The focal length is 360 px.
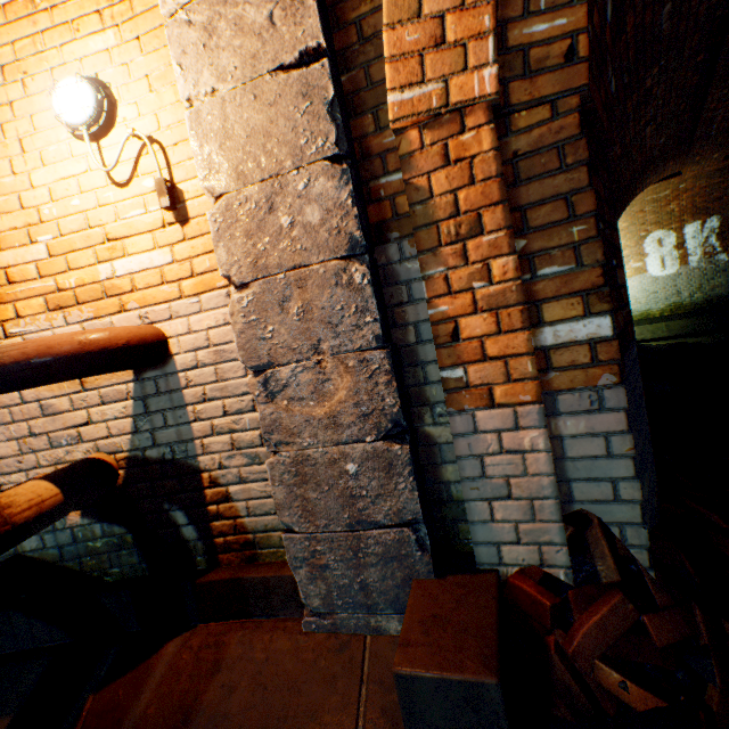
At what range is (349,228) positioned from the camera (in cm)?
144

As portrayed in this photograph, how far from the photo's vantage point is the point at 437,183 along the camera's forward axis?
139 cm

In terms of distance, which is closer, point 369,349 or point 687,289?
point 369,349

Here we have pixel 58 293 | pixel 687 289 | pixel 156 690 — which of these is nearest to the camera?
pixel 156 690

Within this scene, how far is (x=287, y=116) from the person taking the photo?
4.78 ft

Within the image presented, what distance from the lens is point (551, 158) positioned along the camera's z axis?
4.53 ft

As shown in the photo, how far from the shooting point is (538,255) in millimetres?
1442

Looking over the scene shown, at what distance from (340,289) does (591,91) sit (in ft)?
3.97

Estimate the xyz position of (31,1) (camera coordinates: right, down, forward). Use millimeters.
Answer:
(-1684, -1833, 1842)

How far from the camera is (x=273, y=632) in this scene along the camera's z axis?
175 centimetres

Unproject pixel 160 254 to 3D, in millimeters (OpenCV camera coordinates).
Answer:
(-1053, -566, 1878)

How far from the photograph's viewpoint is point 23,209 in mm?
1939

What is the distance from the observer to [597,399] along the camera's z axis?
1.43 metres

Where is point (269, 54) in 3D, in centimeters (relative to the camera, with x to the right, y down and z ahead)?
(-38, -123, 145)

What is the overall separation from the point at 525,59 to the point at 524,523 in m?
1.75

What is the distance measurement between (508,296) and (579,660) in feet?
4.44

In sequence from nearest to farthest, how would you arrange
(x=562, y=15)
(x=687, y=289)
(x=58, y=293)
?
(x=562, y=15) → (x=58, y=293) → (x=687, y=289)

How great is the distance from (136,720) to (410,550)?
143 cm

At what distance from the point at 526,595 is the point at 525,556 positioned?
140mm

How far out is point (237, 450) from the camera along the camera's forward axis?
191cm

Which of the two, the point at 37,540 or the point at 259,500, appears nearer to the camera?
the point at 259,500

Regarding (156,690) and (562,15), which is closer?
(562,15)

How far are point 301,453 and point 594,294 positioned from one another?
1.35 m
